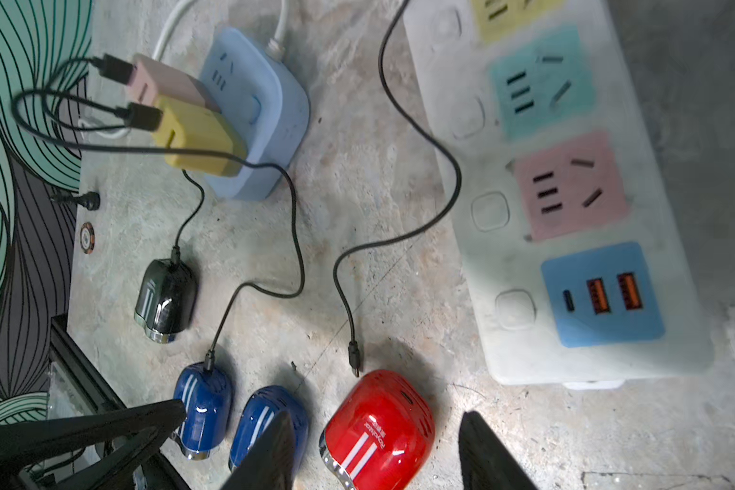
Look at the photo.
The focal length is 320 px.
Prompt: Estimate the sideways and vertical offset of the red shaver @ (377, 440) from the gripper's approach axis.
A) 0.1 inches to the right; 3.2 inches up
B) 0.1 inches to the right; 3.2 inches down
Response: B

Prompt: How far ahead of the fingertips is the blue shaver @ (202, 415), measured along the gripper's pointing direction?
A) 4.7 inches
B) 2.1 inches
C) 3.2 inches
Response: A

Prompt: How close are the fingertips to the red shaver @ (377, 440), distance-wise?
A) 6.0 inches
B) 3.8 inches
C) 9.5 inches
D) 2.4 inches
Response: B

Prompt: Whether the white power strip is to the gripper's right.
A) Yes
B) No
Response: A

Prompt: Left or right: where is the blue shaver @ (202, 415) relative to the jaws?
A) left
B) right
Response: A

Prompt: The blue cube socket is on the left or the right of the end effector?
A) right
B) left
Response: B

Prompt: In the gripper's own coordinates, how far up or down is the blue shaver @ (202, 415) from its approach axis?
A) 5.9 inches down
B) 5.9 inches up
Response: A

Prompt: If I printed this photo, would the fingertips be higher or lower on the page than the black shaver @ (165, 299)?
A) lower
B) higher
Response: A

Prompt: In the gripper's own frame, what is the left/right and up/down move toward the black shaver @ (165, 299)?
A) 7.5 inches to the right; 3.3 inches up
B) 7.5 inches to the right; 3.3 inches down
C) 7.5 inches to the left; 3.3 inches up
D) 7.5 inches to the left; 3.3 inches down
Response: D

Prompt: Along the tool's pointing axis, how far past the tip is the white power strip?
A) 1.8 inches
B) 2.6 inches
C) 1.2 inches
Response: B

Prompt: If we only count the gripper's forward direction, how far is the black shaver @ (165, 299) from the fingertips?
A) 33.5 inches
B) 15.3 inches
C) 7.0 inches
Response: C

